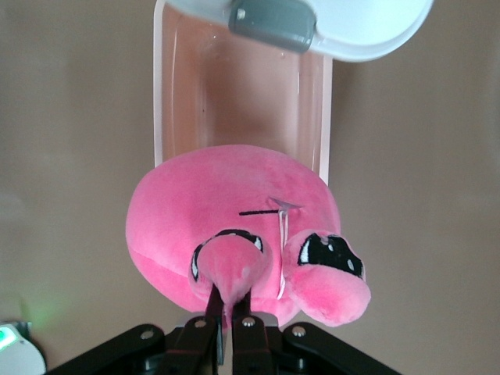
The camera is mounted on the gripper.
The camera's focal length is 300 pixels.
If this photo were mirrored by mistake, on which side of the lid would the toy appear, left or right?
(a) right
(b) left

a

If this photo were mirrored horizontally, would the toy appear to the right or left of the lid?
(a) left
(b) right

b

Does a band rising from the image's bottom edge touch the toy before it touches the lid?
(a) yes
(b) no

a

